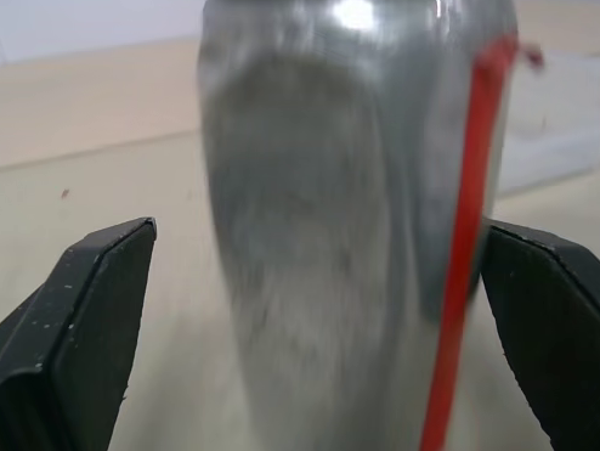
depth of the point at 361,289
7.4 centimetres
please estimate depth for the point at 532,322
8.2 centimetres
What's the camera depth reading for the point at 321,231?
7.1 centimetres
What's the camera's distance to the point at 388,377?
8.1 centimetres
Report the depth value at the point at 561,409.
7.5 centimetres
